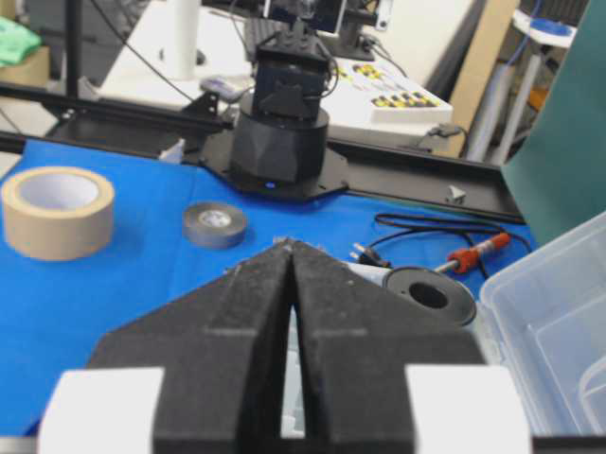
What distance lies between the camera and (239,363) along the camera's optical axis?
7.9 centimetres

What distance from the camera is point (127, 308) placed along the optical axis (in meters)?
0.569

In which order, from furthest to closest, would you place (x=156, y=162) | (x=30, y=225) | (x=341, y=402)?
(x=156, y=162), (x=30, y=225), (x=341, y=402)

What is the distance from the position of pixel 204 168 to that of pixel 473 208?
1.177 ft

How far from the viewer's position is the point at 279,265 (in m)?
0.129

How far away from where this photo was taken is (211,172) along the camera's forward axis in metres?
0.809

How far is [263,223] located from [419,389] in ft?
2.136

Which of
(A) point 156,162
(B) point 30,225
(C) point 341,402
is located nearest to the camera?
(C) point 341,402

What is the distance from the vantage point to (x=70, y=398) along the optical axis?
78 millimetres

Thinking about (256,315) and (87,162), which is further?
(87,162)

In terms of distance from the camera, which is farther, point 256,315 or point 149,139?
point 149,139

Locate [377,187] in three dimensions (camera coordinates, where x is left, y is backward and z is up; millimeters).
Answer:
(-107, -844, 66)

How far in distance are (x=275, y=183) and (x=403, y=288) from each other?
0.310 meters

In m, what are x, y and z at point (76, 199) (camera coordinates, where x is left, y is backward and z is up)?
(0.245, -0.676, 0.041)

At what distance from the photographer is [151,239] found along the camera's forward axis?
2.208ft

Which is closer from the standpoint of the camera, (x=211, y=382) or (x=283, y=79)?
(x=211, y=382)

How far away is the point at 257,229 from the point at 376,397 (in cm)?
63.8

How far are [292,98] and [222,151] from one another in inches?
5.95

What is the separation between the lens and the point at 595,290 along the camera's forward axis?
1.569ft

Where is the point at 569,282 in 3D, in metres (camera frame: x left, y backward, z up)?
(-0.213, -0.485, -0.037)

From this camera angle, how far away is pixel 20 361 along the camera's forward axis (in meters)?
0.500

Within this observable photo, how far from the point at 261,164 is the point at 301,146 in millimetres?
55

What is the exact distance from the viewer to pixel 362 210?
2.536 feet
